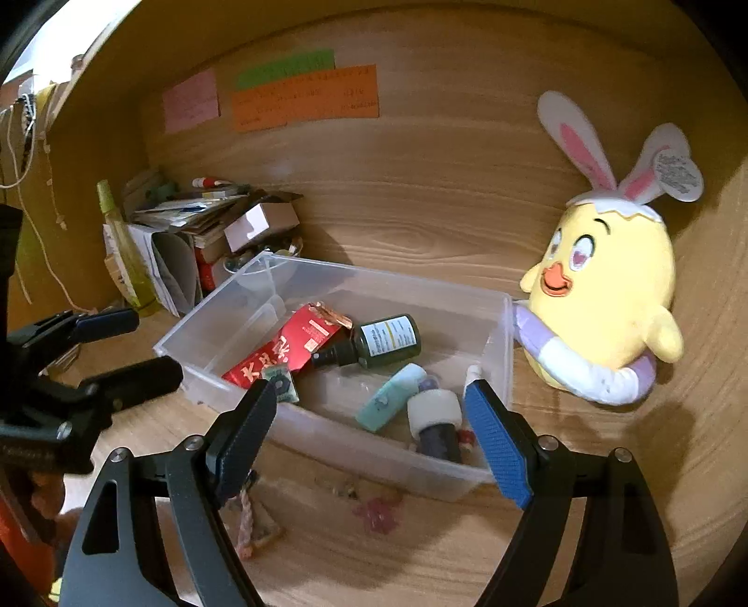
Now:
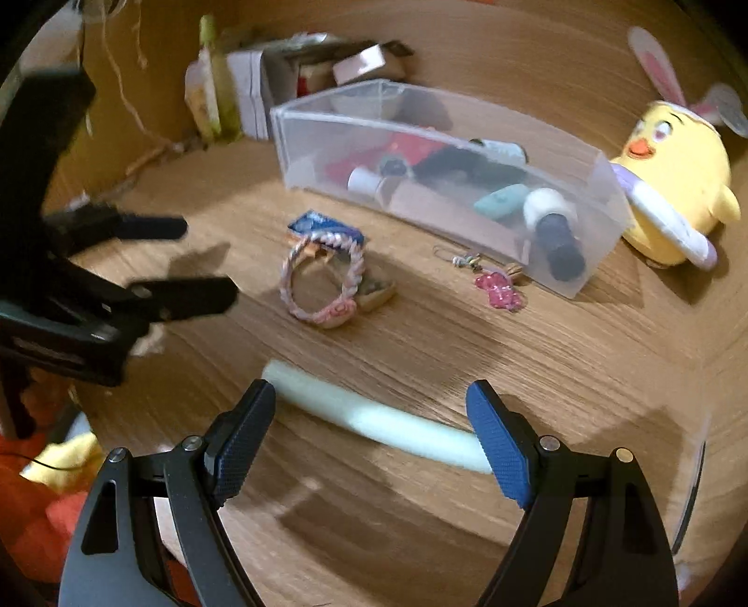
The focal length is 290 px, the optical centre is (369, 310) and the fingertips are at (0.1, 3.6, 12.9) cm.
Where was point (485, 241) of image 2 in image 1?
[366, 463]
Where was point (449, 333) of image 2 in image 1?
[332, 561]
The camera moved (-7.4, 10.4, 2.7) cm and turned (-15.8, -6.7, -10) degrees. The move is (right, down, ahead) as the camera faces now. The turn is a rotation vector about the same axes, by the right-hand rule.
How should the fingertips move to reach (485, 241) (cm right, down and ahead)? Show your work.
In image 1: (366, 463)
Lens distortion: too large to triangulate
Depth ~ 17.7 cm
Right of the camera ~ 7.7 cm
Down from the camera ~ -4.6 cm
From the fingertips = (right, down, depth) - fingertips = (7.7, -4.6, 17.7) - (0.1, 3.6, 12.9) = (7.6, -8.2, 4.8) cm
Is that point where the fingertips would close? no
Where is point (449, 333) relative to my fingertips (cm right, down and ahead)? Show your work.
In image 1: (332, 561)
Lens distortion: too large to triangulate
Depth ~ 15.0 cm
Right of the camera ~ 4.3 cm
Down from the camera ~ 1.2 cm
From the fingertips = (right, down, depth) - fingertips = (4.3, 1.2, 15.0) - (0.1, 3.6, 12.9) = (4.2, -2.4, 2.1) cm
Is that point where the fingertips would close? no
